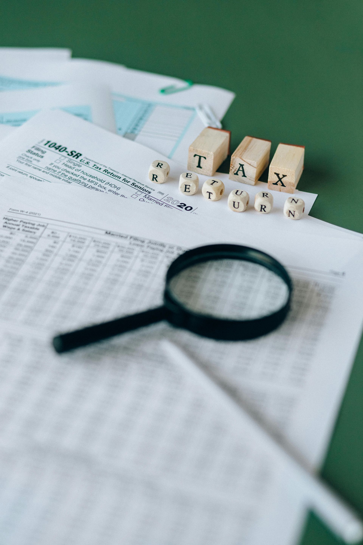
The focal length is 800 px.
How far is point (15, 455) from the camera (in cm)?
36.8
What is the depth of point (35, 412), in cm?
38.3
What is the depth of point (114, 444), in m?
0.371
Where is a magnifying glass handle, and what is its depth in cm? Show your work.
Position in the image: (107, 329)
Endpoints: (54, 345), (166, 311)
Apparent size = √((166 - 54)² + (345 - 311)²) = 117 px
Actual size ≈ 6.0 cm
Distance from the camera = focal length × actual size / apparent size = 800 × 6.0 / 117 = 41.0 cm
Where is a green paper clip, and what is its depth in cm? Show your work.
Position in the image: (175, 88)
Endpoints: (159, 92), (192, 83)
Apparent size = √((192 - 159)² + (92 - 83)²) = 34 px
Actual size ≈ 2.8 cm
Distance from the camera = focal length × actual size / apparent size = 800 × 2.8 / 34 = 65.9 cm
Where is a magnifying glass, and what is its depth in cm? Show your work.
Position in the image: (209, 298)
Endpoints: (54, 337), (289, 277)
Apparent size = √((289 - 54)² + (337 - 277)²) = 243 px
Actual size ≈ 12.6 cm
Distance from the camera = focal length × actual size / apparent size = 800 × 12.6 / 243 = 41.5 cm
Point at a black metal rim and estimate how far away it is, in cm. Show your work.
Position in the image: (225, 324)
Endpoints: (165, 291), (290, 300)
Apparent size = √((290 - 165)² + (300 - 291)²) = 125 px
Actual size ≈ 6.5 cm
Distance from the camera = focal length × actual size / apparent size = 800 × 6.5 / 125 = 41.6 cm
